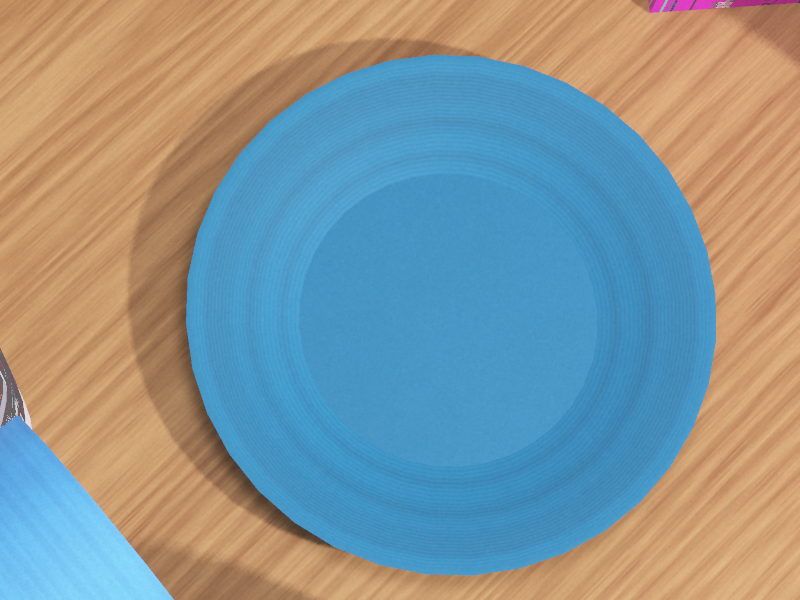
How far would I have to move to get from pixel (48,505) to the plate @ (451,315) in a straight line?
a) 7.6 centimetres b) 36.3 centimetres c) 79.3 centimetres d) 16.6 centimetres
Answer: b
How far is the plate @ (451,315) from me, looking through this camera?
a) 101.8 centimetres b) 177.1 centimetres c) 33.6 centimetres d) 58.5 centimetres
Answer: a
the depth at pixel (430,82)?
a) 69.5 centimetres b) 47.2 centimetres c) 102.3 centimetres
Answer: c
Depth reading at pixel (174,33)?
a) 104.0 centimetres b) 450.7 centimetres c) 276.4 centimetres d) 169.5 centimetres
Answer: a
